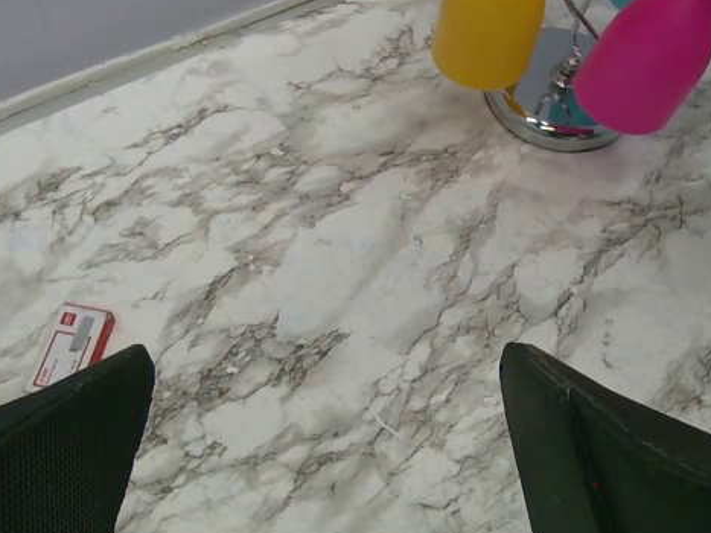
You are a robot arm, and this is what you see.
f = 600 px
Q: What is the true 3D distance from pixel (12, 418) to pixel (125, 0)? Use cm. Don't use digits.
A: fifty-five centimetres
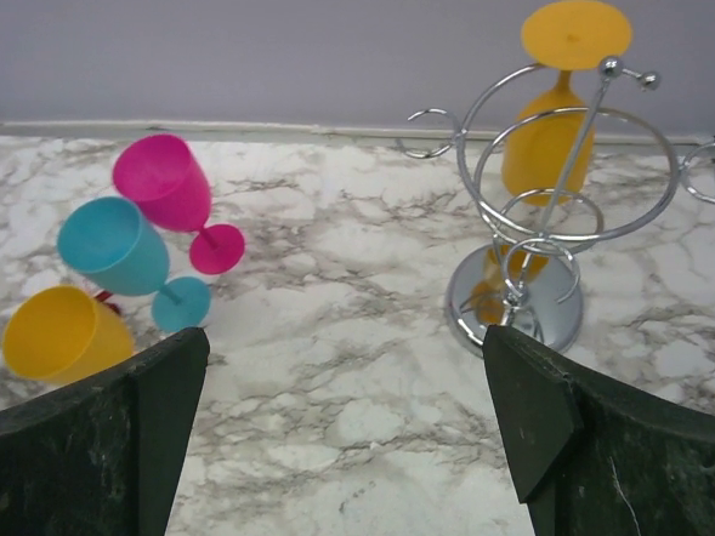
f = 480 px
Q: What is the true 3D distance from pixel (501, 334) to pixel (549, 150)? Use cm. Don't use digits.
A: thirty-three centimetres
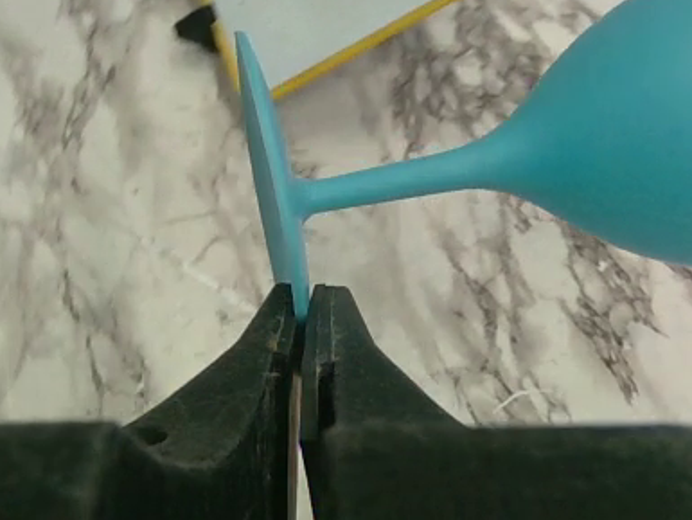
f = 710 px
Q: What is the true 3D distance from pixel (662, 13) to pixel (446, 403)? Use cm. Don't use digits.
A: twenty-nine centimetres
